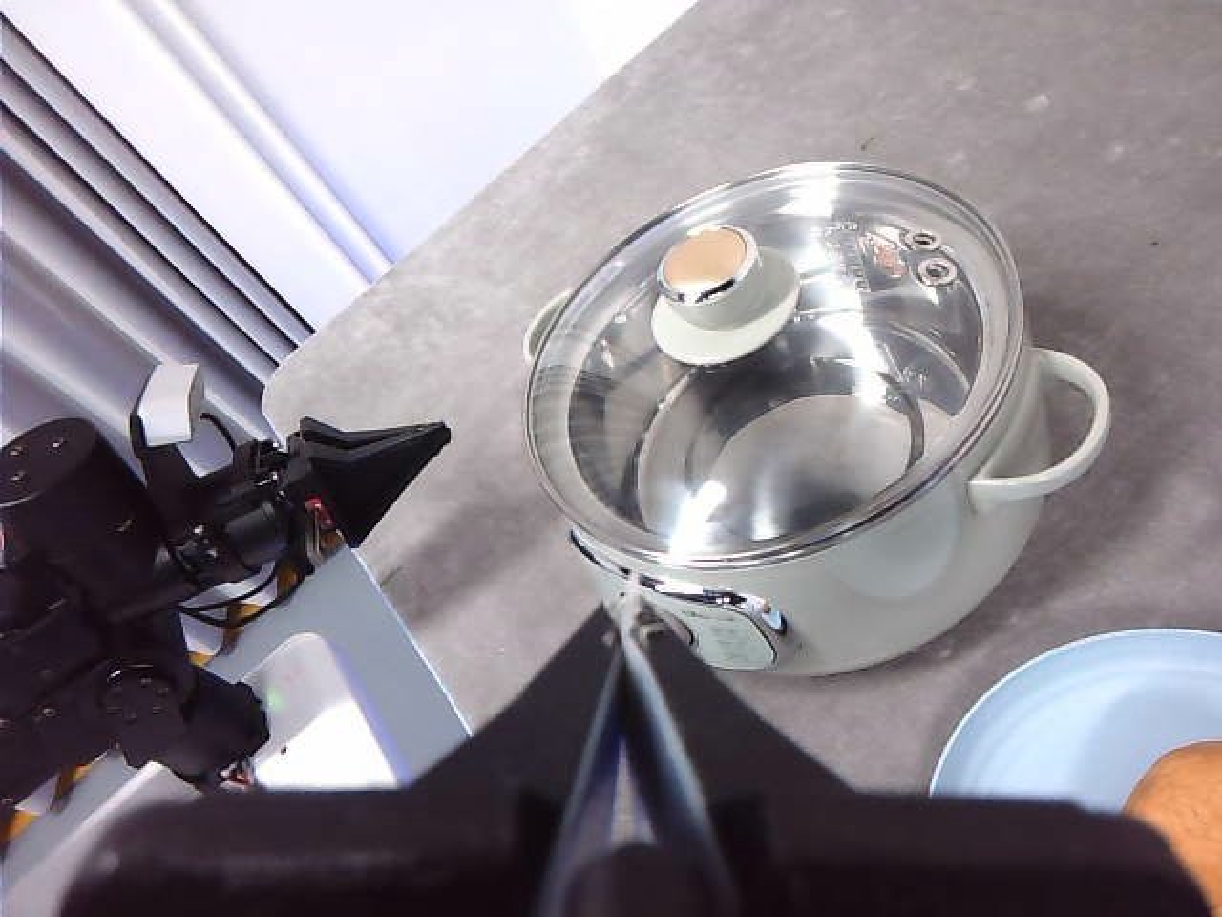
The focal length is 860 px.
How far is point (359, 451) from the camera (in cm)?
48.0
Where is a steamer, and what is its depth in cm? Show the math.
Location: (841, 574)
Edges: (596, 567), (1017, 272)
Size in pixels = √((1017 − 596)² + (567 − 272)²) = 514 px
Actual size ≈ 22.7 cm
Depth = focal length × actual size ÷ size in pixels = 860 × 22.7 ÷ 514 = 38.0 cm
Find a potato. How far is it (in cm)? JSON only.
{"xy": [1184, 805], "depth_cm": 30.7}
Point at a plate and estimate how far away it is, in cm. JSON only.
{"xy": [1070, 738], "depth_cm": 38.0}
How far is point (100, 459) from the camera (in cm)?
40.4
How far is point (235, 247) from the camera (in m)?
1.635
